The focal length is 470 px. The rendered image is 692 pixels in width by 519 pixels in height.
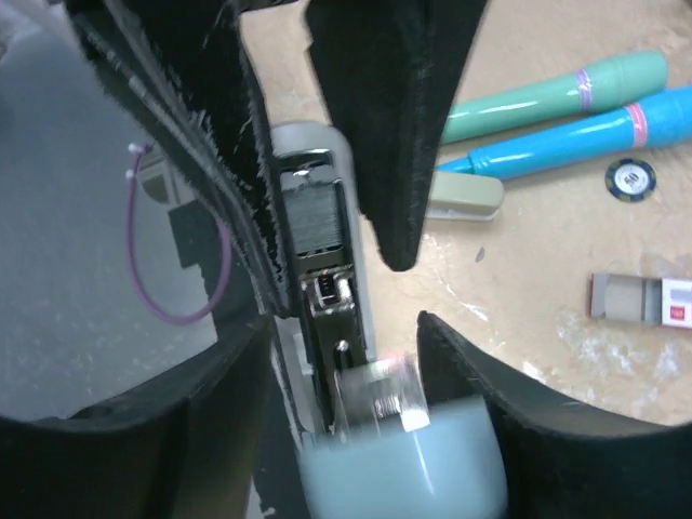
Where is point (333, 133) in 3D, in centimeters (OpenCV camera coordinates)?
(-0.3, -2.9, 10.7)

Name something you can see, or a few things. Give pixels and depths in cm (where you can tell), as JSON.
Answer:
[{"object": "staple box", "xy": [678, 303], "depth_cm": 36.0}, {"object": "blue pen", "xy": [590, 135], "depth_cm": 38.8}, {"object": "teal pen", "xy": [571, 93], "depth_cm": 39.9}, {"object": "blurred light-blue cover", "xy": [408, 458]}]

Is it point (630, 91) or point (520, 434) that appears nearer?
point (520, 434)

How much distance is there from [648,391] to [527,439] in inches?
14.74

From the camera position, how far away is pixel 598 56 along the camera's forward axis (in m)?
0.438

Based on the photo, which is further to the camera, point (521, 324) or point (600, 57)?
point (600, 57)

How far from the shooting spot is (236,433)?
0.106 meters

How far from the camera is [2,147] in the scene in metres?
0.549

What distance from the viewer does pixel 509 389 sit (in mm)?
84

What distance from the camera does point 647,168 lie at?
402mm

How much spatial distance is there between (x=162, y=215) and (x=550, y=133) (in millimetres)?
376

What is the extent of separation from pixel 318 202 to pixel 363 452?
0.055 metres

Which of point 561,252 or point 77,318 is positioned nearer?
point 561,252

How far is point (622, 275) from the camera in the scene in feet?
1.248

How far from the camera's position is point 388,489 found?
80 millimetres

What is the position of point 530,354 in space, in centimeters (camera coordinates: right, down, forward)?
(15.3, 7.9, 38.7)

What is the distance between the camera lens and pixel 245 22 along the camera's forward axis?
0.532 m

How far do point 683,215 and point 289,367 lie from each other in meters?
0.398
